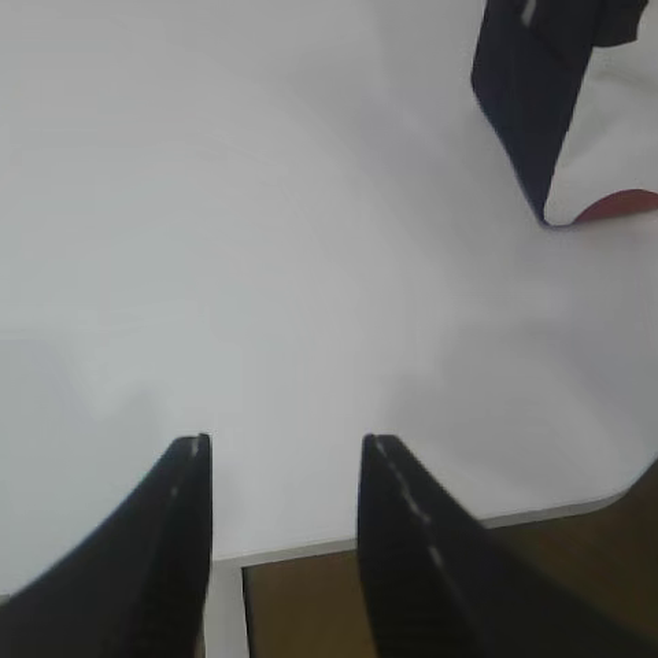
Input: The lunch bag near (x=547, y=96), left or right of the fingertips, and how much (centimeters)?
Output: 14.1 cm right
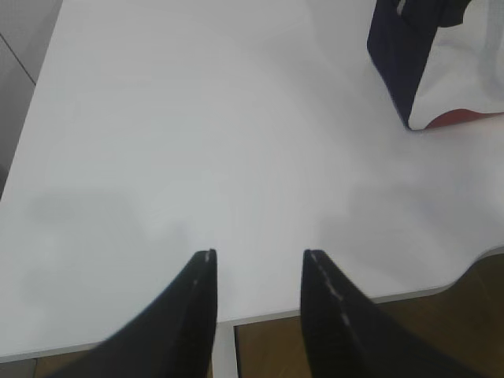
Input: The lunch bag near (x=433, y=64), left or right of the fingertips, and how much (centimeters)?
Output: 15.3 cm right
